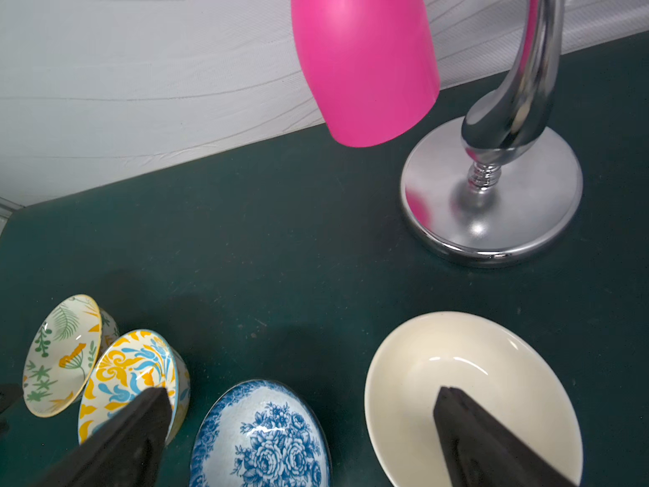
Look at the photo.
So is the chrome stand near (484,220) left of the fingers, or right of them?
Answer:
right
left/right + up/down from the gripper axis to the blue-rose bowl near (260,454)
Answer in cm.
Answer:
left: 2.7cm; down: 16.3cm
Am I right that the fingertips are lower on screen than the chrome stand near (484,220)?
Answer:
yes
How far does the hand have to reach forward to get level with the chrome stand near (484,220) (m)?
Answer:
0.177m
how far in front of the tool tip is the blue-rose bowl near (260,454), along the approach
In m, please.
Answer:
0.076m
